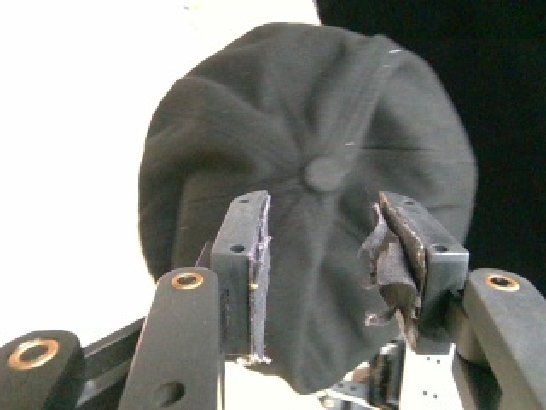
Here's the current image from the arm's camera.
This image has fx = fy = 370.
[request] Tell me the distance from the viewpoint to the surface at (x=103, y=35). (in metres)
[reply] It's roughly 0.388 metres from the lens.
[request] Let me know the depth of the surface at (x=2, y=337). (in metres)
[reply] Maybe 0.288 metres.
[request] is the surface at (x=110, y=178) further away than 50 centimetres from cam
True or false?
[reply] false
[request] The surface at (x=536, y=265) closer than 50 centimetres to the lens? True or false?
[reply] false
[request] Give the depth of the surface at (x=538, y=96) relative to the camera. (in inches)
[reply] Looks like 37.3 inches.
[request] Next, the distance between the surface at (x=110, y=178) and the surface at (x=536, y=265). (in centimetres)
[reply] I'd say 115.8 centimetres.
